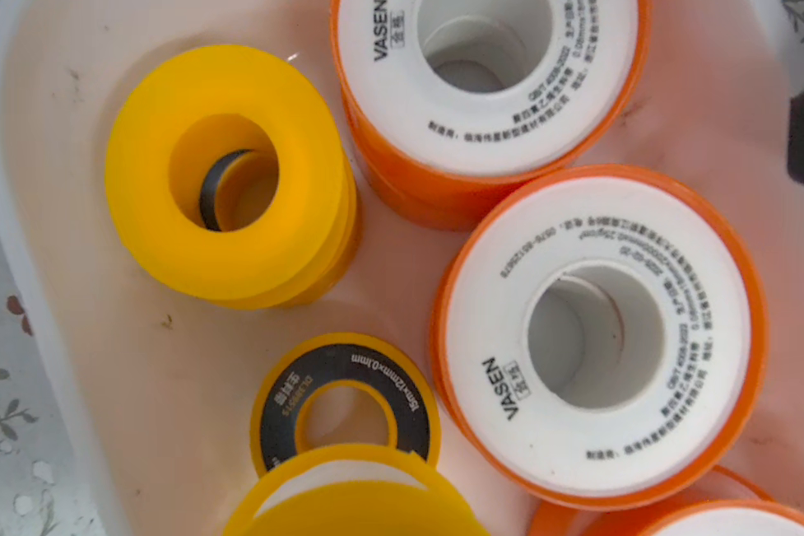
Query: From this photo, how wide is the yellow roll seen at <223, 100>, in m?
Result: 0.057
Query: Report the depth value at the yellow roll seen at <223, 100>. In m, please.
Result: 0.137
